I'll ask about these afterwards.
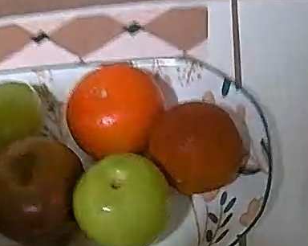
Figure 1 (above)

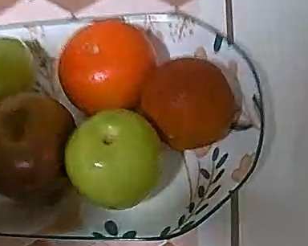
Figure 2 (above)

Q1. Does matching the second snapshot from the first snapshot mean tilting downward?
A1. yes

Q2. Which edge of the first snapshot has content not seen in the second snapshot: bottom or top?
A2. top

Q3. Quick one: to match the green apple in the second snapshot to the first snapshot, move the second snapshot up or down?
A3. down

